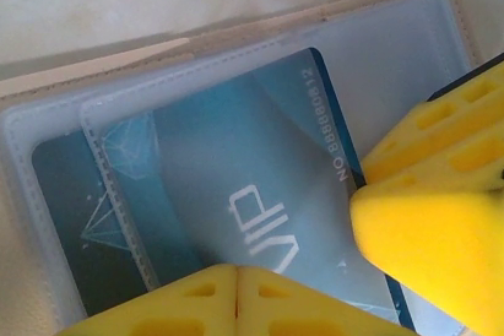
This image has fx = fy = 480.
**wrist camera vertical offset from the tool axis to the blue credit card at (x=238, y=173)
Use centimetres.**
1.7 cm up

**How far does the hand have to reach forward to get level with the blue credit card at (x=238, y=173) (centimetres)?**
1.6 cm

